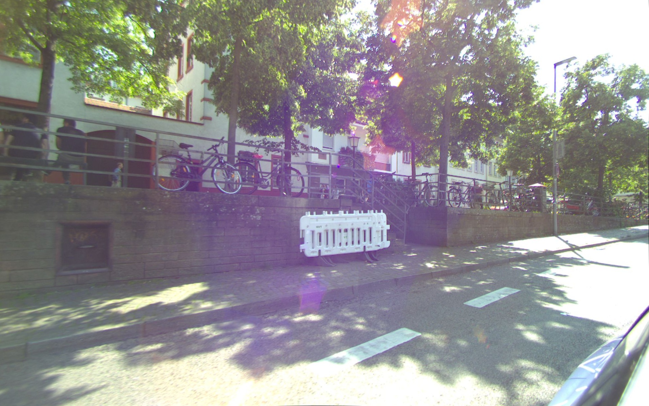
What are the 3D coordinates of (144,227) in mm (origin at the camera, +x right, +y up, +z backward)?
(-2911, -453, -5566)

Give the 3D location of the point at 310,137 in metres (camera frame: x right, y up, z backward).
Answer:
(-0.71, 4.18, -23.60)

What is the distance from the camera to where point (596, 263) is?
8.05 m

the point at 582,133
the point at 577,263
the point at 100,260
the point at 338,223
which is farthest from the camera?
the point at 582,133

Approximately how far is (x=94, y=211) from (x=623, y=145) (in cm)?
2381

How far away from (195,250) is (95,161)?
45.1ft

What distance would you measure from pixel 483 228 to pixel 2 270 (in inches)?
467

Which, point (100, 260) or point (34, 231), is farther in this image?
point (100, 260)

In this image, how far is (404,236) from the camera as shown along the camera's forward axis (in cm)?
924

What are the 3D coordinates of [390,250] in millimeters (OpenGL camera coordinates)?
(1836, -1292, -8758)

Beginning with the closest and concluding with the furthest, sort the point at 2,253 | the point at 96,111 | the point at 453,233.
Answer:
the point at 2,253 < the point at 453,233 < the point at 96,111

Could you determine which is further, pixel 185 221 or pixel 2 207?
pixel 185 221

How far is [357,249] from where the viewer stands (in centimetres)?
749

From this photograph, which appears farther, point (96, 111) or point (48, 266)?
point (96, 111)

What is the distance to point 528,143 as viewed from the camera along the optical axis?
26.8 m

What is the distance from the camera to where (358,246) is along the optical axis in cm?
745

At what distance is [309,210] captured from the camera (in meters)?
7.00

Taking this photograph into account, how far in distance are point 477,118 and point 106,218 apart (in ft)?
39.9

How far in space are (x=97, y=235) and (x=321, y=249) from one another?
13.0 ft

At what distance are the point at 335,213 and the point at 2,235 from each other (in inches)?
211

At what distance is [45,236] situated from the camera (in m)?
4.84

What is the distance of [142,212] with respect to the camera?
555 centimetres

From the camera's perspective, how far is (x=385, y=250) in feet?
28.4
